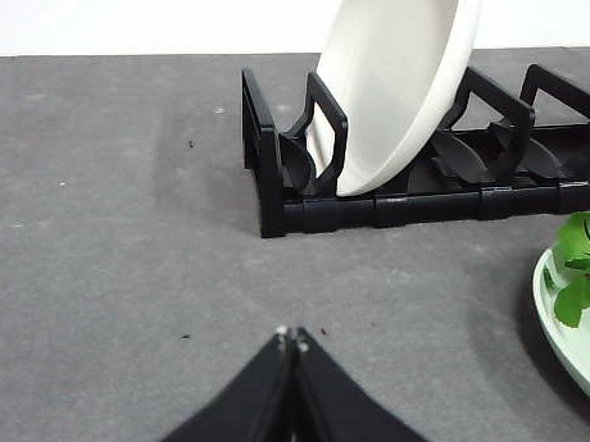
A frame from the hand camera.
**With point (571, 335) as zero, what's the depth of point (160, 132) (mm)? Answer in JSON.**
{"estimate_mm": 212}

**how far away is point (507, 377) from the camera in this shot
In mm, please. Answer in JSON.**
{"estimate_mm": 284}

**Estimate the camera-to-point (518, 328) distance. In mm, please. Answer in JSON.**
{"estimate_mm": 315}

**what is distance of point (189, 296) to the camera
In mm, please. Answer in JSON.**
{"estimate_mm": 328}

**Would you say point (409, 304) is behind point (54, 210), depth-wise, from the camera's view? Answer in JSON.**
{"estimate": false}

